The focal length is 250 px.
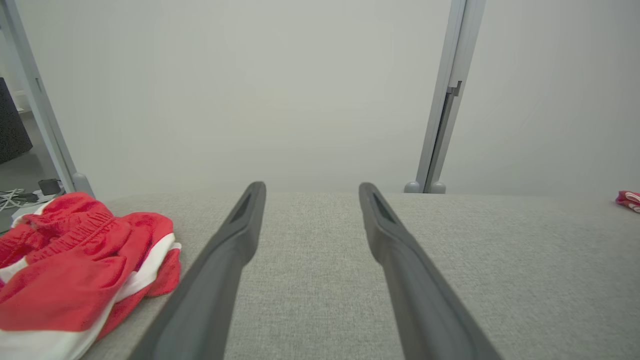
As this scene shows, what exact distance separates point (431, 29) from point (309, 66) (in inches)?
10.58

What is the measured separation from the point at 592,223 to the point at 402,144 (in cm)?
38.1

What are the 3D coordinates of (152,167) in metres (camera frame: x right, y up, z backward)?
(-0.473, 0.015, -0.679)

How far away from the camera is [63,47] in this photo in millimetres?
543

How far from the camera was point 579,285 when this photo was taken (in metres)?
0.208

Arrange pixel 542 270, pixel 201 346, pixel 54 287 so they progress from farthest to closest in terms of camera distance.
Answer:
pixel 542 270, pixel 54 287, pixel 201 346

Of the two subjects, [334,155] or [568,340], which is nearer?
[568,340]

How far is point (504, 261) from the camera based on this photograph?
23.7 centimetres

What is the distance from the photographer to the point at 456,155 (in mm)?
639

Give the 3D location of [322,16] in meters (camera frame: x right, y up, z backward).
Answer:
(0.002, 0.326, -0.508)

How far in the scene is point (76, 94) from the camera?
1.950 ft

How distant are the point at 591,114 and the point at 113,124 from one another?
1.213 metres

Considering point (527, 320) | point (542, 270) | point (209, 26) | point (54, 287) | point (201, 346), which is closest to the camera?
point (201, 346)

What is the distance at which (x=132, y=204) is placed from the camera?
1.175ft

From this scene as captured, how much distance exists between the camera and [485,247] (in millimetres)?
258

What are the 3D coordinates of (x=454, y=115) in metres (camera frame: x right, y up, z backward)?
(0.324, 0.139, -0.595)

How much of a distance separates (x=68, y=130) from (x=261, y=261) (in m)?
0.775

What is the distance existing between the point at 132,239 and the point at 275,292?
0.149 metres

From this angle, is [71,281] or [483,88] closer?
[71,281]

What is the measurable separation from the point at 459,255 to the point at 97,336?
0.311 metres

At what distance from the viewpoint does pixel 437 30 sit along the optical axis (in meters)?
0.512

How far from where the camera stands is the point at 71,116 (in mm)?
621

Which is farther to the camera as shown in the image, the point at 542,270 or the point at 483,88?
the point at 483,88
